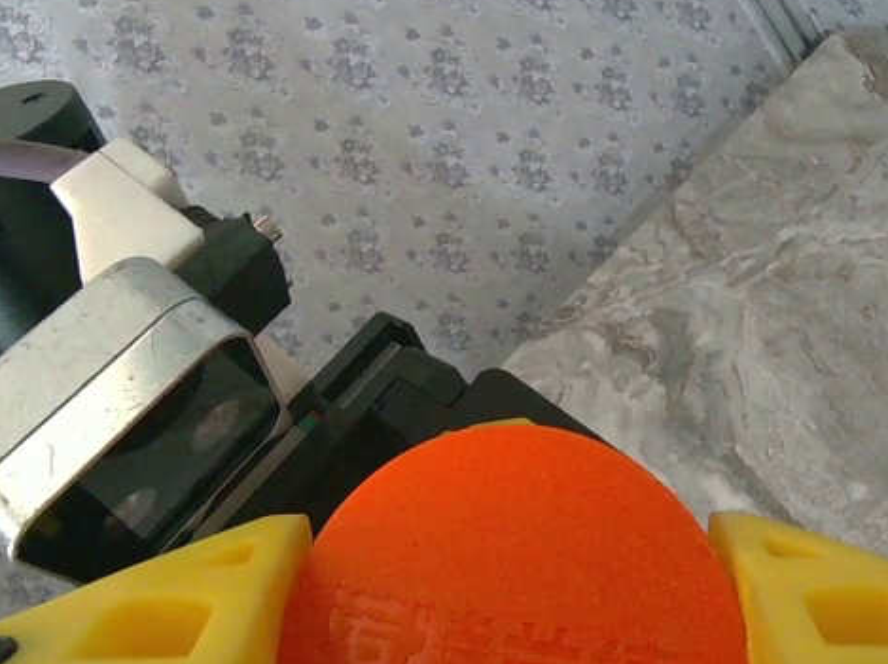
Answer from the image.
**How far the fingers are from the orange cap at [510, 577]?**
Right now, the orange cap at [510, 577] is 1.9 cm from the gripper tips.

